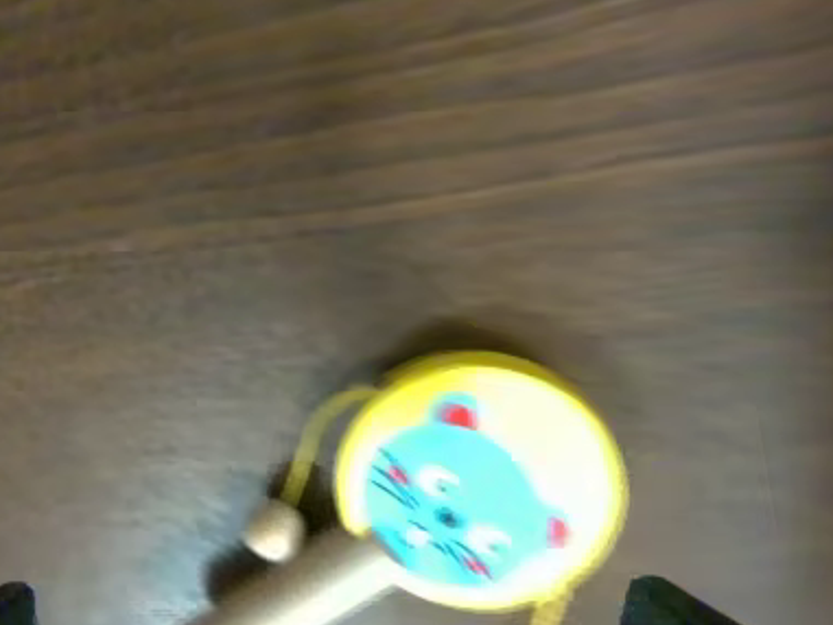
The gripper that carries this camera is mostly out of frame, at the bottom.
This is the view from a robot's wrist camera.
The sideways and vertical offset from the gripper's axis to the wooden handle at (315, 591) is 0.1 in to the left and 1.2 in down.
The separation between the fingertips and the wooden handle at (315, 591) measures 1.8 in.
